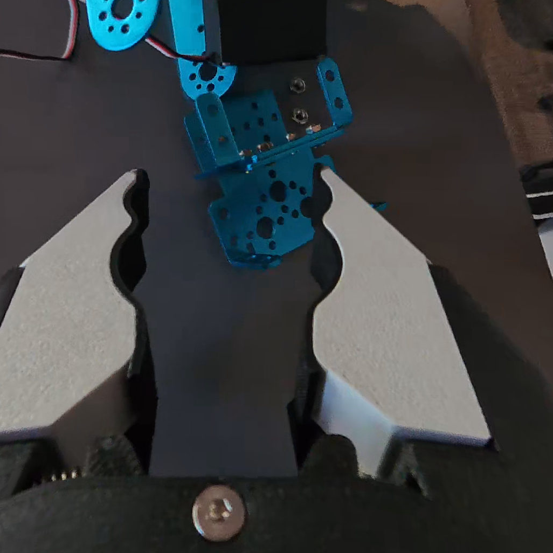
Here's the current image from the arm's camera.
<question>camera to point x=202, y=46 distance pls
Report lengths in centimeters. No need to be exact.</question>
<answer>15</answer>
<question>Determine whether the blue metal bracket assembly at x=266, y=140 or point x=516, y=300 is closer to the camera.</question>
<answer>blue metal bracket assembly at x=266, y=140</answer>
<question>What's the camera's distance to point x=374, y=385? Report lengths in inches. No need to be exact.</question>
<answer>3</answer>
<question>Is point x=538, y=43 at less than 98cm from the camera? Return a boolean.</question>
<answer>False</answer>
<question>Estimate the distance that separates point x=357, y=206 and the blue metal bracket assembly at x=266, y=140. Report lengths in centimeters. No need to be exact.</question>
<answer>6</answer>
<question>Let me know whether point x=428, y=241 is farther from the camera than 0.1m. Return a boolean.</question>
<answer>True</answer>
